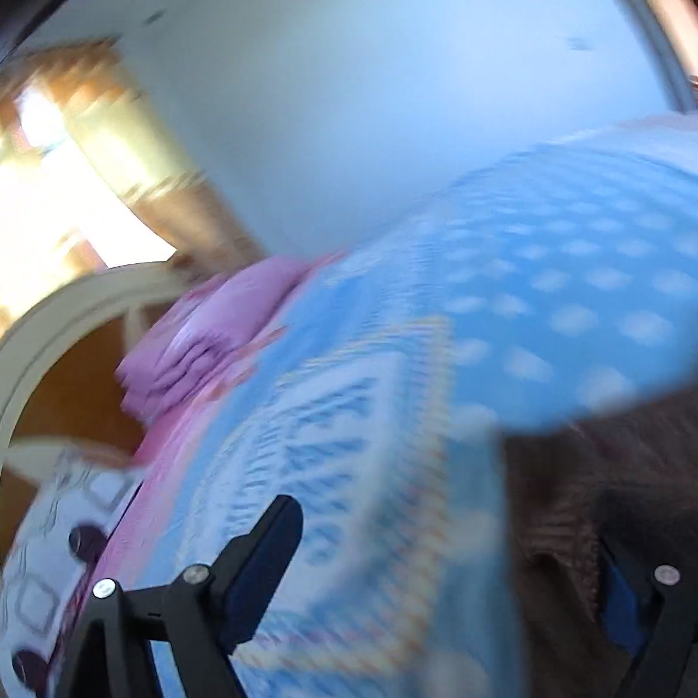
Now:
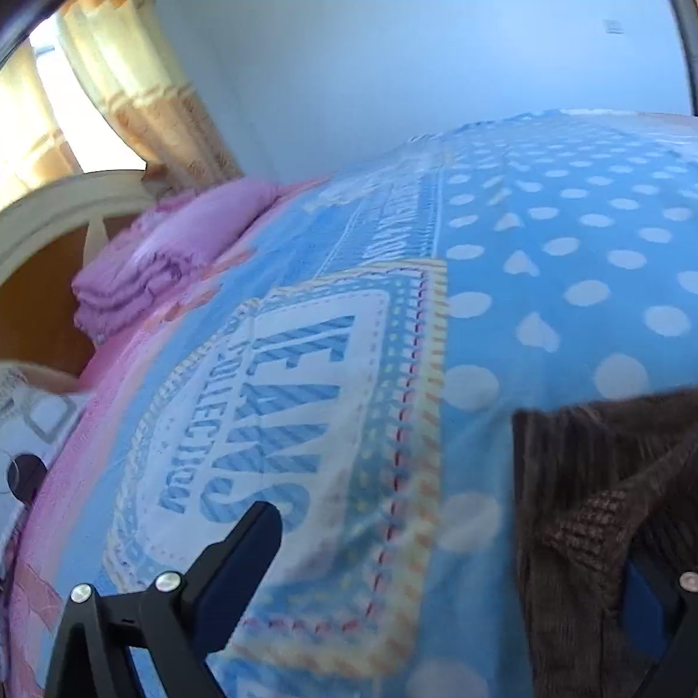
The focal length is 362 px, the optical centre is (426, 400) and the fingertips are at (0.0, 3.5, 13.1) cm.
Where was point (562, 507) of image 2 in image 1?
[541, 511]
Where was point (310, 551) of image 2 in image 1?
[343, 574]
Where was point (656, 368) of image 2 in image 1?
[641, 379]
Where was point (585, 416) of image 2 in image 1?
[569, 432]
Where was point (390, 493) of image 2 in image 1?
[408, 521]
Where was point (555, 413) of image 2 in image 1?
[542, 434]
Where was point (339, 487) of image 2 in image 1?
[367, 520]
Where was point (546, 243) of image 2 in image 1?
[536, 282]
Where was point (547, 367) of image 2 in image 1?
[540, 397]
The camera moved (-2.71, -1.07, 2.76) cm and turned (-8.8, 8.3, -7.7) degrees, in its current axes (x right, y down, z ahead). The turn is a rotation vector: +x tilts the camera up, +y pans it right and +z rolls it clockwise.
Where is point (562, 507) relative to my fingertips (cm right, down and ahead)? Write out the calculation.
Match in image 1: (541, 511)
Lens distortion: large, but it has little effect on this depth
Corrected for the turn = (541, 511) rotated by (8.8, -8.3, 7.7) degrees = (471, 460)
Parallax in x = 471 - 562 = -91 px
Pixels from centre = 471 - 426 = 45 px
Depth = (focal length · move right - pixels from centre · move ahead) / parallax = (362 · (-2.71) - 45 · 2.76) / (-91) = (-981.02 - 124.2) / (-91) = -1105.22 / (-91) = 12.1 cm
Right of the camera ≈ 4.9 cm
Down from the camera ≈ 3.9 cm
Offset = (right, down, depth) - fingertips = (4.9, 3.9, 12.1) - (0.0, 3.5, 13.1) = (4.9, 0.4, -1.0) cm
Would the fingertips close on that exact spot? maybe
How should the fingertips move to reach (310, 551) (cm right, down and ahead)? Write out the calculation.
Match in image 1: (343, 574)
Lens distortion: too large to triangulate
Depth by eye ≈ 15.3 cm
Right of the camera ≈ -5.5 cm
Down from the camera ≈ 7.1 cm
Offset = (right, down, depth) - fingertips = (-5.5, 7.1, 15.3) - (0.0, 3.5, 13.1) = (-5.5, 3.6, 2.2) cm
Would the fingertips close on that exact spot? no
